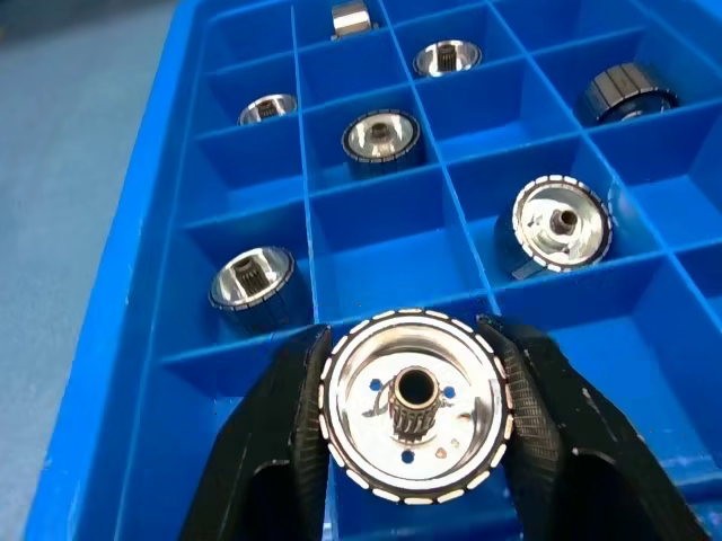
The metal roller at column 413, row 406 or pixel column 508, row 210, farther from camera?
Pixel column 508, row 210, I'd say.

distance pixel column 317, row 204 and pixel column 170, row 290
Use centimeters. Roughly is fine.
Somewhere around 6 centimeters.

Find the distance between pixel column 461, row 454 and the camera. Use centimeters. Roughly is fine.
That's 8 centimeters.

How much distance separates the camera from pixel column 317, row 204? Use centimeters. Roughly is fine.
Somewhere near 17 centimeters.

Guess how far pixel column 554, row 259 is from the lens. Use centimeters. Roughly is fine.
Depth: 15 centimeters.

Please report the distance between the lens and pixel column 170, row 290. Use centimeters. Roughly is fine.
Roughly 14 centimeters.

